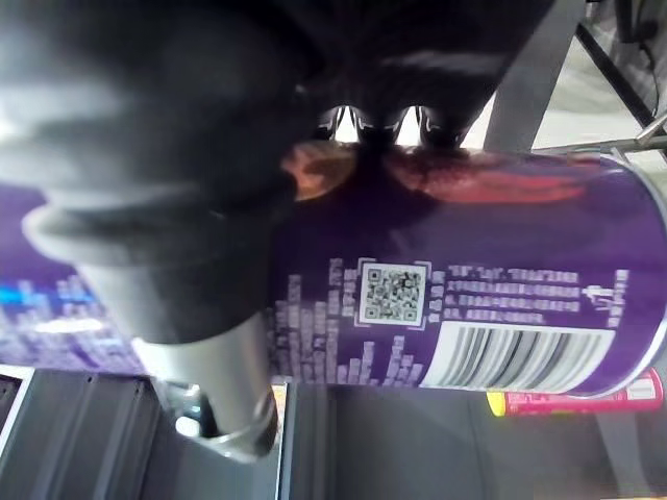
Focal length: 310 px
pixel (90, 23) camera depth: 31 millimetres
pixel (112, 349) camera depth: 80 millimetres
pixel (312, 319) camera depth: 76 millimetres
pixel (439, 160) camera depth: 83 millimetres
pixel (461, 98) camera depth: 71 millimetres
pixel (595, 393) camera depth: 89 millimetres
